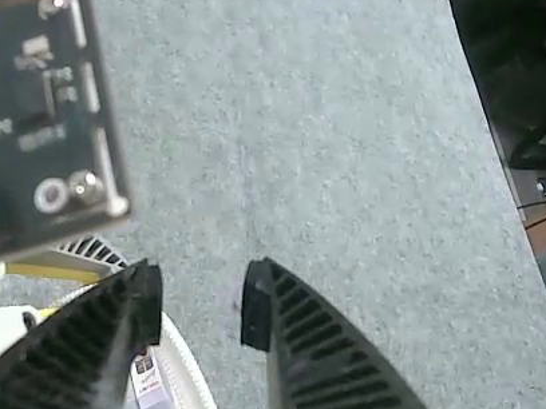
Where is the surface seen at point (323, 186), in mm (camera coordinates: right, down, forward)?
(41, -15, 512)

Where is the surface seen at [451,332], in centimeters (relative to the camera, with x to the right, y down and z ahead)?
(14.2, 10.2, 51.5)

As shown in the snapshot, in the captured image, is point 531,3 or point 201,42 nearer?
point 201,42

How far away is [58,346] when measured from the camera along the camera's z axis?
9.8 cm

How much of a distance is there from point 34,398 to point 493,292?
0.522 m

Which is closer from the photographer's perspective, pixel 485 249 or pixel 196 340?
pixel 196 340

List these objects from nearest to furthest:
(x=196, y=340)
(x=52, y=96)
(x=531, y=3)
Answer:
(x=52, y=96), (x=196, y=340), (x=531, y=3)

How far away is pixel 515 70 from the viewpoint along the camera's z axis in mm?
1727

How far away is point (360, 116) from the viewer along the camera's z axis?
568mm

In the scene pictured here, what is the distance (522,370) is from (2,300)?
0.416 meters

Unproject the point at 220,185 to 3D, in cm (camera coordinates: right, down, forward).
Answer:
(-4.0, -1.5, 46.3)

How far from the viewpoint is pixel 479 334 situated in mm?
528

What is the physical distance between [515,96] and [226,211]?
59.30 inches

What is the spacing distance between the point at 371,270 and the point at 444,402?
0.361 ft

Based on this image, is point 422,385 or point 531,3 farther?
point 531,3

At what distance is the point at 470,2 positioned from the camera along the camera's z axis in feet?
5.582

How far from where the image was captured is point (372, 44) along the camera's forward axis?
0.620m

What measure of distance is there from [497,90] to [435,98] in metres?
1.241

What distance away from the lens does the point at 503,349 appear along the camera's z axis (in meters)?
0.534

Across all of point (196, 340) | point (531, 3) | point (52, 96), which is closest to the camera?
point (52, 96)

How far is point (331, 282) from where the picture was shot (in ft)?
1.561

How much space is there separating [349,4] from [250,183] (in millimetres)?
261

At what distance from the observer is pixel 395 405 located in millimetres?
90
